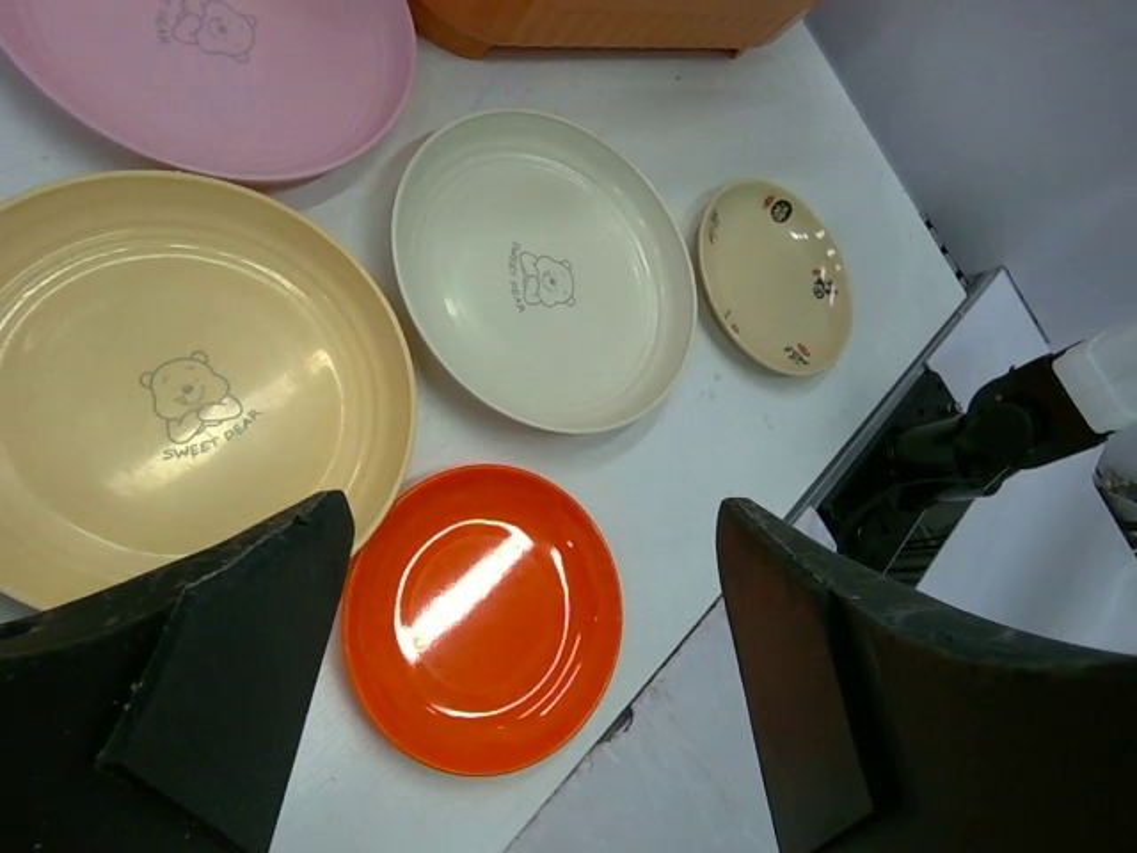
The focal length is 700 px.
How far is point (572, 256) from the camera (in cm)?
43.5
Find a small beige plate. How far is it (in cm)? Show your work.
Pixel: (771, 265)
Edge pixels: (729, 186), (821, 370)
Span in the image = sqrt((821 - 729)**2 + (370 - 186)**2) = 206 px
True span ~ 15.1 cm
Distance = focal length * true span / span in the image = 700 * 15.1 / 206 = 51.3 cm
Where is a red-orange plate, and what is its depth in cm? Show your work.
Pixel: (484, 613)
Edge pixels: (396, 743), (571, 499)
Span in the image = sqrt((571 - 396)**2 + (743 - 499)**2) = 300 px
True span ~ 14.9 cm
Distance = focal length * true span / span in the image = 700 * 14.9 / 300 = 34.8 cm
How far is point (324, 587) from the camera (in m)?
0.136
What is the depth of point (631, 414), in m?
0.412
